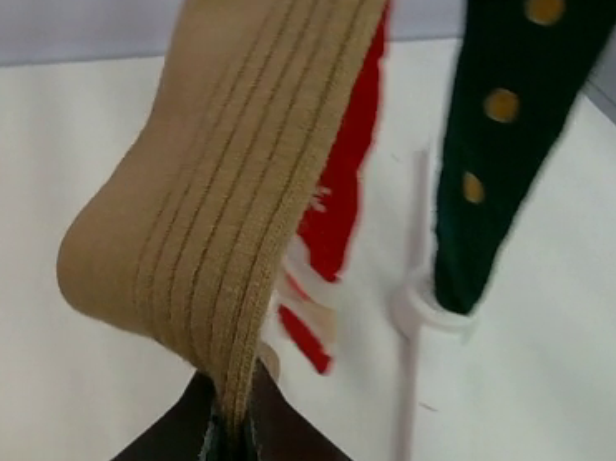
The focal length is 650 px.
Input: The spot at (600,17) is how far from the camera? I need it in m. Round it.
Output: 0.28 metres
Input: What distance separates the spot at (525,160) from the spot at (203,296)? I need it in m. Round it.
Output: 0.24 metres
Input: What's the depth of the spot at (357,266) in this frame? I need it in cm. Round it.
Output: 49 centimetres
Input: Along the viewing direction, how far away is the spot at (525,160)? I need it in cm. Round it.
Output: 32 centimetres
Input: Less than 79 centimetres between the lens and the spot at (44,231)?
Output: Yes
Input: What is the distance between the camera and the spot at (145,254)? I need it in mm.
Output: 119 millimetres
